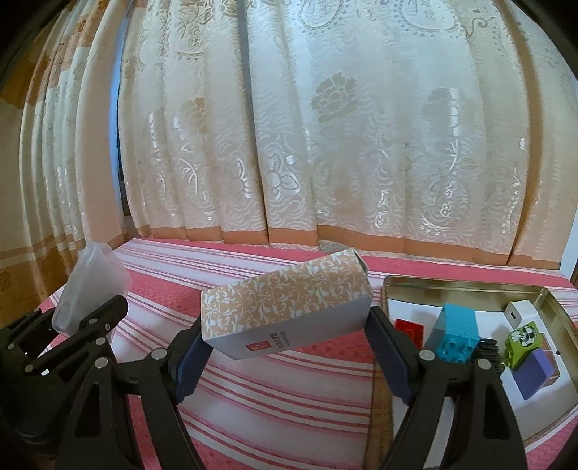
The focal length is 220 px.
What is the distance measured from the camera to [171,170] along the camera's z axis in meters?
0.39

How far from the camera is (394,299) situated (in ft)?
0.77

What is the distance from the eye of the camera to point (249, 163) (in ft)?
1.12

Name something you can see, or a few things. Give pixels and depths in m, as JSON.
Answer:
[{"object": "box", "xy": [289, 303], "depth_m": 0.089}, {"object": "curtain", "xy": [325, 144], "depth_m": 0.335}, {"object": "tin", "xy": [469, 285], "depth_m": 0.203}]

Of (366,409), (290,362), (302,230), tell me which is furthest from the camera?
(302,230)

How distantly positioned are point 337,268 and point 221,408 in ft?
0.50

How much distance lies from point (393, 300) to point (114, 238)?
0.61 metres

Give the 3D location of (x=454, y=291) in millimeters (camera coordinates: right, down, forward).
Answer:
(196, 51, 210)

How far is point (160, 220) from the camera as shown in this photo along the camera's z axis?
45.3 centimetres

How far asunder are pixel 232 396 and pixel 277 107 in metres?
0.36

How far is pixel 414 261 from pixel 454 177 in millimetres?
164

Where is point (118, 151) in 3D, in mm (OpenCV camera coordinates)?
(-454, -255, 406)

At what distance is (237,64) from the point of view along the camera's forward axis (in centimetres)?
25.8

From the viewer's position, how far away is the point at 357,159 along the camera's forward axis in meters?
0.31

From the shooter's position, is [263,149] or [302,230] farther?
[302,230]

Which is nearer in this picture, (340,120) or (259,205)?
(340,120)

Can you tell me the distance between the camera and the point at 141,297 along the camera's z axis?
0.27 metres

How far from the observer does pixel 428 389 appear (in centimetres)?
5.0
